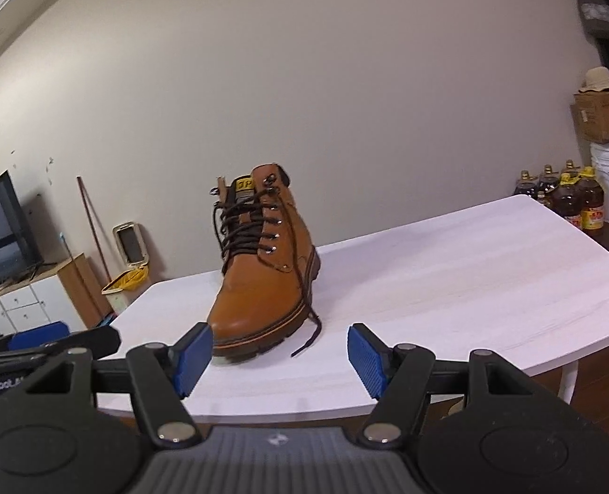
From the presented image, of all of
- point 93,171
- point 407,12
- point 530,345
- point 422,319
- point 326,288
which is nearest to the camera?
point 530,345

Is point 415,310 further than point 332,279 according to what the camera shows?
No

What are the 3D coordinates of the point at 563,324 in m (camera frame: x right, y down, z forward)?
(0.230, 0.067, 0.241)

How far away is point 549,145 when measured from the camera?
5.651ft

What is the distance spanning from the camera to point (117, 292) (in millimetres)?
1994

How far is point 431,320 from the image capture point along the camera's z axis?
0.332 meters

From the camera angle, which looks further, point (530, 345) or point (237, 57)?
point (237, 57)

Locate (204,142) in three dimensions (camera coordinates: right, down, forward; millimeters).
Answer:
(-564, -605, 1882)

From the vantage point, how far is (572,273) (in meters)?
0.294

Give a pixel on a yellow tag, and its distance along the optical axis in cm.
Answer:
[244, 185], 45.2 cm

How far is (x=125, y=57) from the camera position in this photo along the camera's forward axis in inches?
67.10

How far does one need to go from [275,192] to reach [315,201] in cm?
154.8

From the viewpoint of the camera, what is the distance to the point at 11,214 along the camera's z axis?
1.957 metres

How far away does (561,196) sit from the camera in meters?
1.463

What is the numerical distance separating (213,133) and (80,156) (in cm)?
98.9

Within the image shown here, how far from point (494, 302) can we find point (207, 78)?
1897mm

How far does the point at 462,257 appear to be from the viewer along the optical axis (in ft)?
1.379

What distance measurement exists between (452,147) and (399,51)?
607 mm
